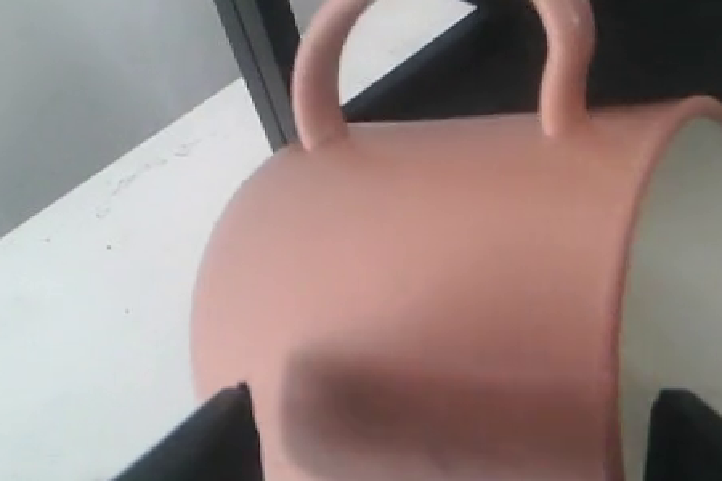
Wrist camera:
Operator: How far would my fingertips travel in a straight line to get to the mug at (456, 308)? A rough figure will do.
Robot: The fingertips are 2cm from the mug at (456, 308).
